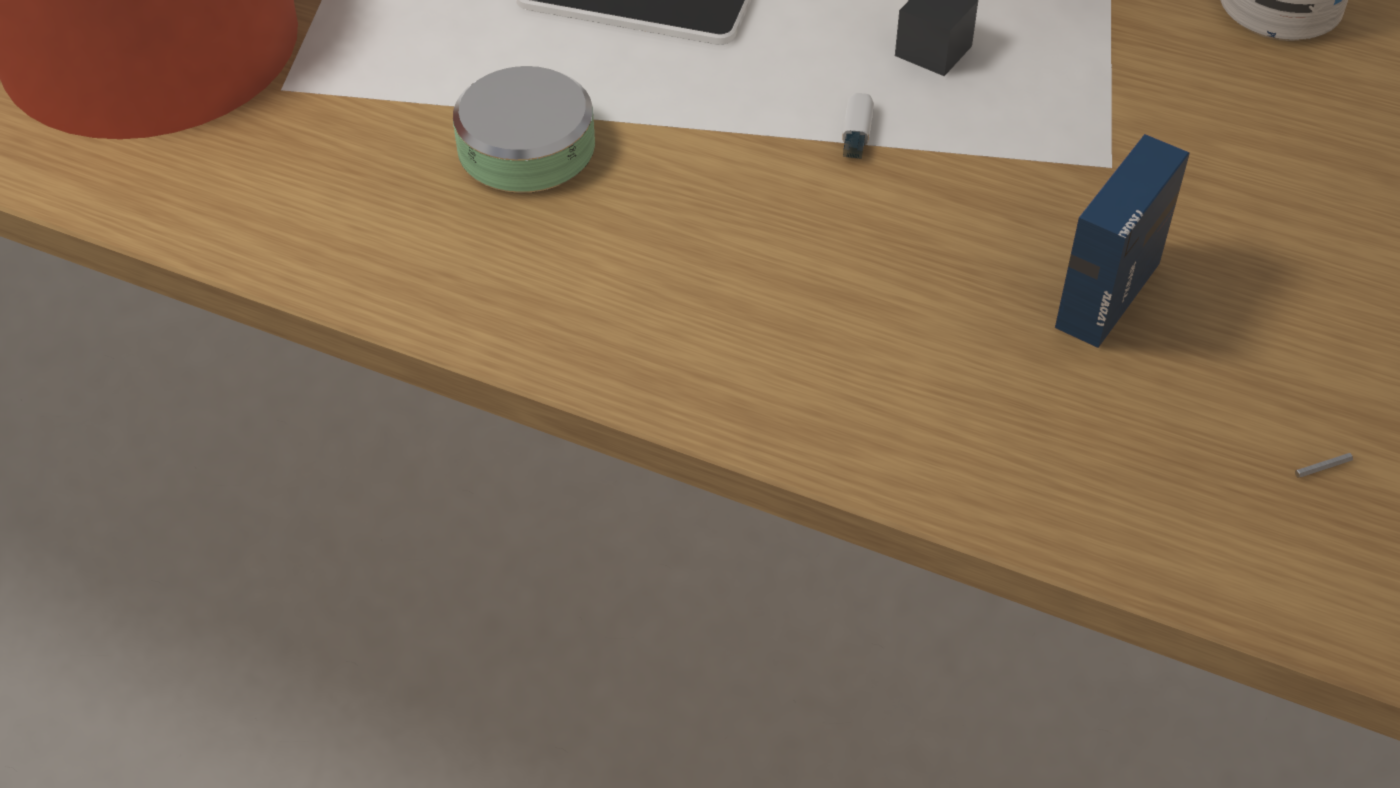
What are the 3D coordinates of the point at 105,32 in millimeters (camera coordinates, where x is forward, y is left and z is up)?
(1052, 350, 213)

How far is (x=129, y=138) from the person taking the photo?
3.663ft

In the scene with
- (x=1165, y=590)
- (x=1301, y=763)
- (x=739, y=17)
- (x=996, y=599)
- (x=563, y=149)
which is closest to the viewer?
(x=1165, y=590)

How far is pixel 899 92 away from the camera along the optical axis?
1142mm

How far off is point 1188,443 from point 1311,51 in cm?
35.6

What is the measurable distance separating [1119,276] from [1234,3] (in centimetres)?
31.2

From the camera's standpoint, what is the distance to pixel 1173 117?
3.693ft

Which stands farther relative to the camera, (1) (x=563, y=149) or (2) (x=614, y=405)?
(1) (x=563, y=149)

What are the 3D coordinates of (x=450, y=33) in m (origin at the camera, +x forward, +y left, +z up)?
(1.183, 0.165, 0.239)

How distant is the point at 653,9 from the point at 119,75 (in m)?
0.343

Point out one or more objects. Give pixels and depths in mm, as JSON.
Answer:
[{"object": "plug", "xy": [857, 124], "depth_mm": 1103}, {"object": "can", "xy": [524, 129], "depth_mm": 1068}]

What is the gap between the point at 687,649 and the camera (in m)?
1.696

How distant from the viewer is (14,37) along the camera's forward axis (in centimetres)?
106.8

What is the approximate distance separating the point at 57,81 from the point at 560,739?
792mm

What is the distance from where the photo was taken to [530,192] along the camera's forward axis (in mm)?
1081

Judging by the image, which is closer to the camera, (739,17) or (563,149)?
(563,149)

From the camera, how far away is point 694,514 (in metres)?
1.799

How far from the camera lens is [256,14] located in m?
1.109
